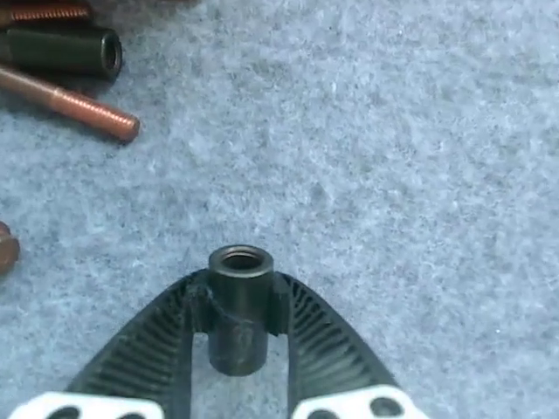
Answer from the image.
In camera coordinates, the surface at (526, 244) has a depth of 142 mm.
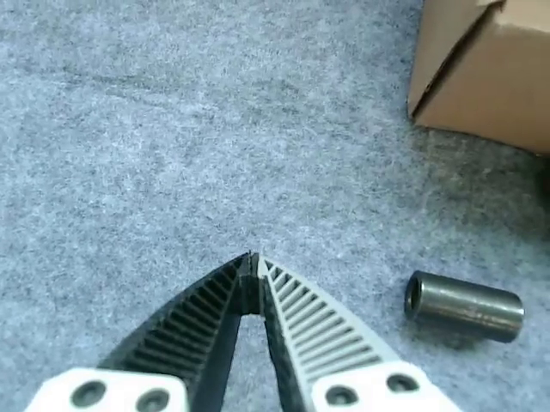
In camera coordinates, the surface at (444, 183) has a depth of 153 mm.
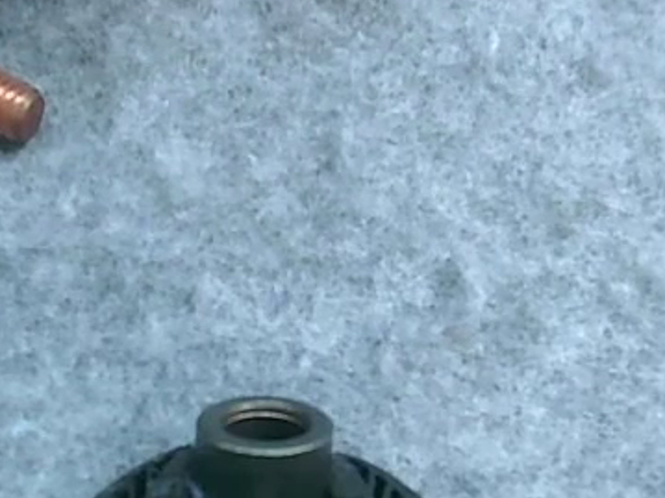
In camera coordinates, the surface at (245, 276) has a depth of 133 mm.
